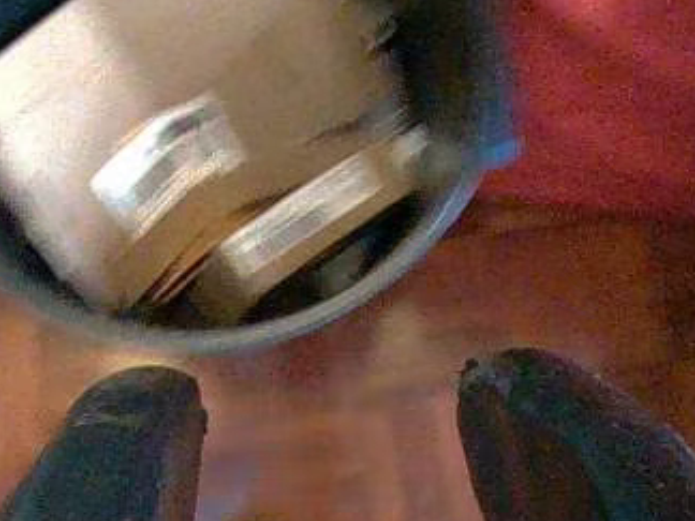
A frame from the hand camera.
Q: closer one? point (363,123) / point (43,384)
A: point (363,123)
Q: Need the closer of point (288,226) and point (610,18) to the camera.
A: point (610,18)
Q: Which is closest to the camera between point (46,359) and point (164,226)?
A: point (164,226)
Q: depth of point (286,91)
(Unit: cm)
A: 51.4
